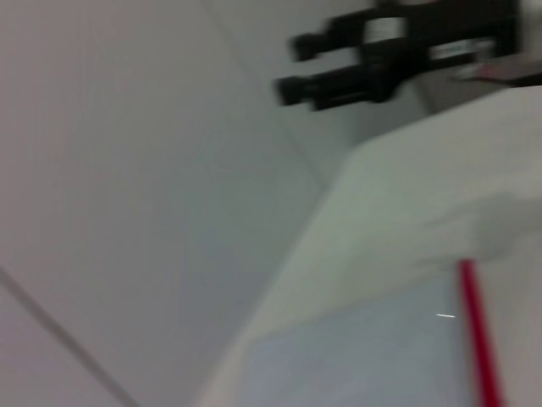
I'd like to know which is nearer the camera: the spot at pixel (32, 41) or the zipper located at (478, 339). The zipper located at (478, 339).
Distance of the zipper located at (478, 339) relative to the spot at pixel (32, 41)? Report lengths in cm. 46.5 cm.
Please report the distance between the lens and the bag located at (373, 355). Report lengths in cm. 45.4 cm.
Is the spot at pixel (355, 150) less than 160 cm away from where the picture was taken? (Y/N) Y.
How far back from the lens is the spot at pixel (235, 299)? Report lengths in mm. 591 mm.
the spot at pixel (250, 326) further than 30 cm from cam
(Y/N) Y.
